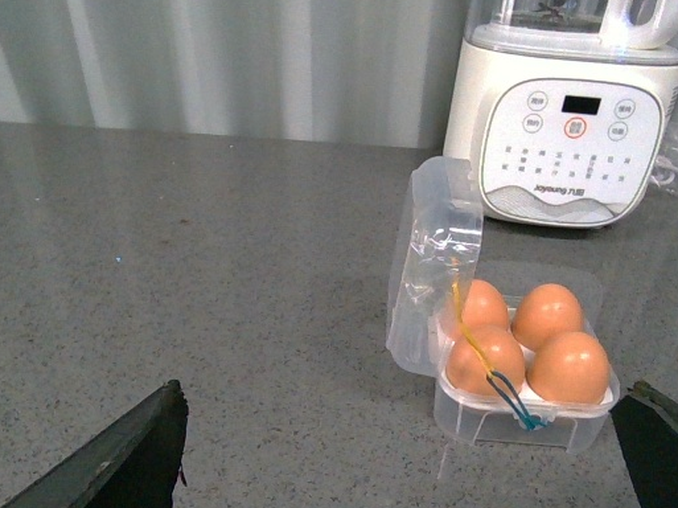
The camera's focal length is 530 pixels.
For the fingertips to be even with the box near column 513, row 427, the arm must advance 13.4 cm.
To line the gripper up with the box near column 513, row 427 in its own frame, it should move 7.9 cm right and 14.0 cm down.
